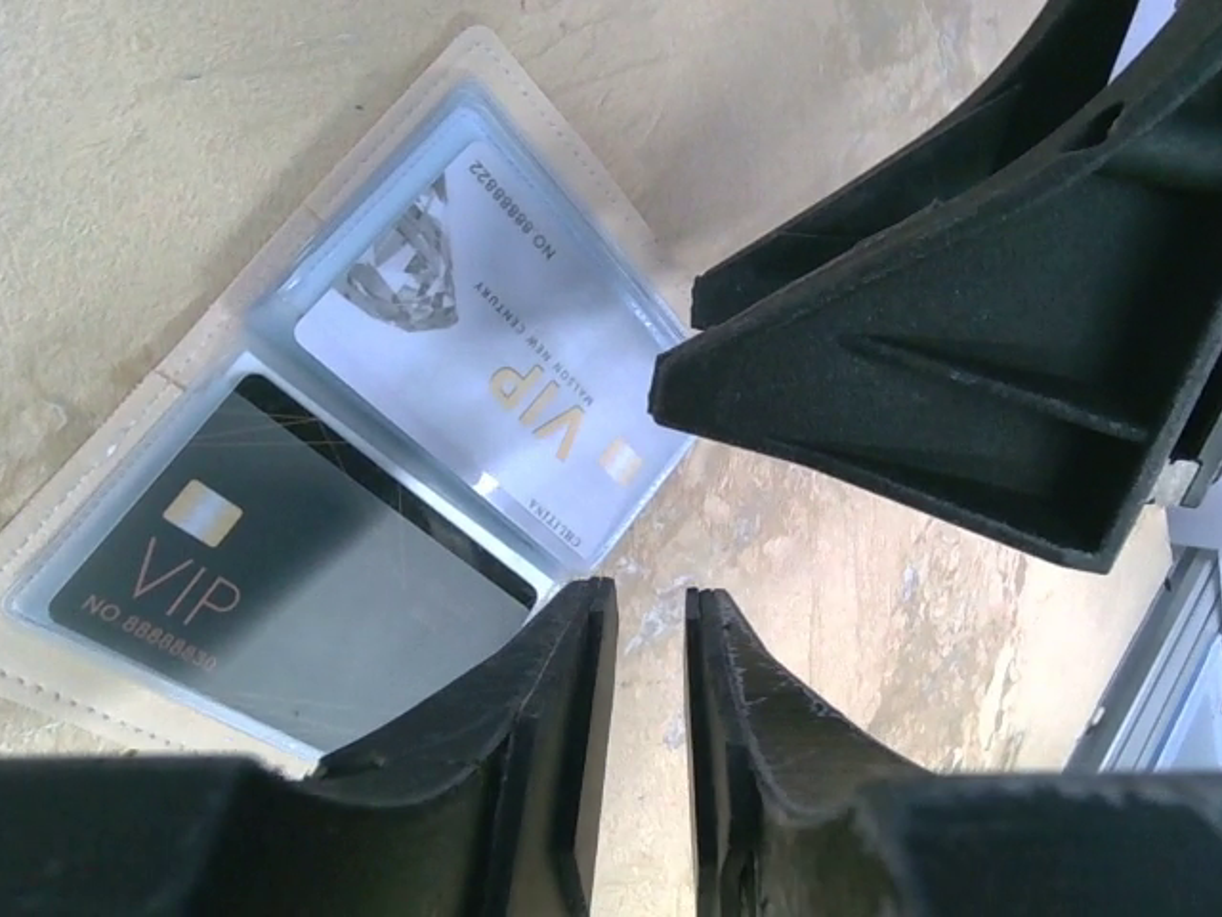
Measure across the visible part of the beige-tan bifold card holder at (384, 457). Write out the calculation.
True size: about 16.3 cm
Opposite edges: (119, 740), (622, 196)
Apparent size = sqrt((622 - 119)^2 + (740 - 196)^2) = 741 px
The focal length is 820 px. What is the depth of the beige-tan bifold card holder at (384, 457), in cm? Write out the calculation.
Distance = focal length * true size / apparent size = 820 * 16.3 / 741 = 18.0 cm
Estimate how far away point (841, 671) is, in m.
0.309
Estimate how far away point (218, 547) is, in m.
0.156
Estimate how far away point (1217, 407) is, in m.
0.133
